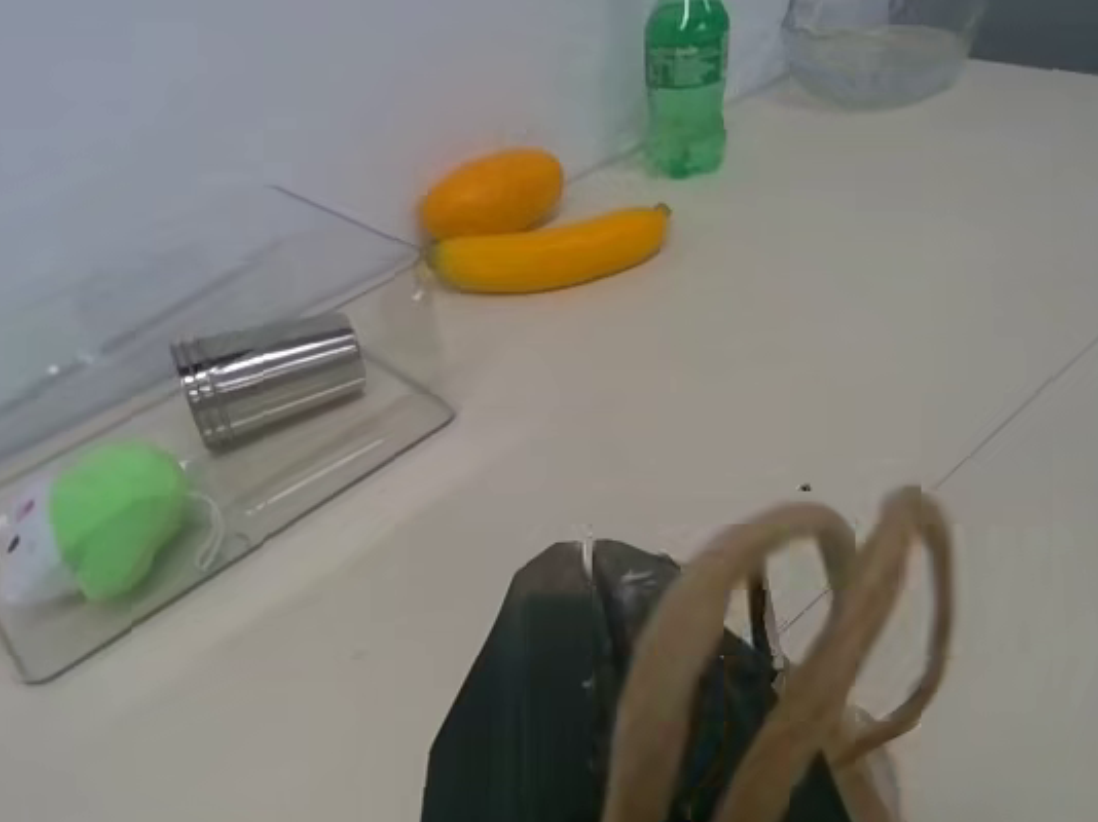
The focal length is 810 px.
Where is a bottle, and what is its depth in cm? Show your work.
Pixel: (687, 27)
Edge pixels: (648, 88), (724, 88)
Apparent size = 724 - 648 = 76 px
Physical size ≈ 5.6 cm
Depth = focal length * physical size / apparent size = 810 * 5.6 / 76 = 59.7 cm
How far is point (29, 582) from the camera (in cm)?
35.2
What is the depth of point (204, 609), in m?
0.367
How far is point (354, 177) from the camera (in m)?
0.535
